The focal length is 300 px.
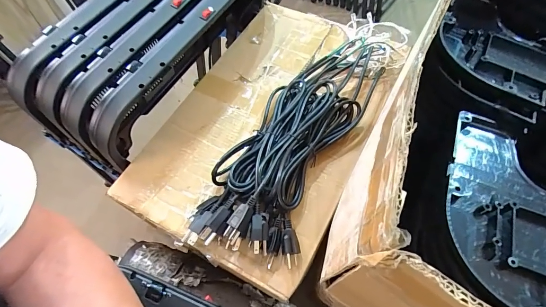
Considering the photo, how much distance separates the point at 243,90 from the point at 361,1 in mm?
1856

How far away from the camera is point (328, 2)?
2028 mm

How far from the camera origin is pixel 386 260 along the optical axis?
0.595 feet

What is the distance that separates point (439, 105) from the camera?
33.0 cm

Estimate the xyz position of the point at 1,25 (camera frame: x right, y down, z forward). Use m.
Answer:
(-1.585, -0.750, 1.778)

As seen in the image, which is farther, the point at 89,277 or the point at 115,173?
the point at 115,173

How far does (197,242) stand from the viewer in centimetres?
45.2

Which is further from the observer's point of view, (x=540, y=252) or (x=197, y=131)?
(x=197, y=131)

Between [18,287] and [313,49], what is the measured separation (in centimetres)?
59.2

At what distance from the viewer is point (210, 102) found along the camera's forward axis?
23.04 inches

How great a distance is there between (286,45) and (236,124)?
0.220 metres

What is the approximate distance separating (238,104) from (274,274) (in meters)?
0.321

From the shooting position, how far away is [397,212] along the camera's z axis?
180 mm

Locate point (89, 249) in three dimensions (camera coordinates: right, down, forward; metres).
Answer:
(-0.211, 0.110, 0.350)

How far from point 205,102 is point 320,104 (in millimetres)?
221

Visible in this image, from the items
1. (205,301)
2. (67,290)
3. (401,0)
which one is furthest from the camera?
(401,0)

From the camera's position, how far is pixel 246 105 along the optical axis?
0.589 metres

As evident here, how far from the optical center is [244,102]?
1.947 ft

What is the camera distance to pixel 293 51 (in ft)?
2.114

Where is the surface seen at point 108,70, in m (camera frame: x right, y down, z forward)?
(-0.260, -0.132, 0.483)

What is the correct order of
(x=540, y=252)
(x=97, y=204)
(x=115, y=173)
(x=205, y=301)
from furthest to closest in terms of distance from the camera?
(x=97, y=204) > (x=115, y=173) > (x=205, y=301) > (x=540, y=252)

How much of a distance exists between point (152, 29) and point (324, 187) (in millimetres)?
402

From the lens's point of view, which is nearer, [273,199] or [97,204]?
[273,199]
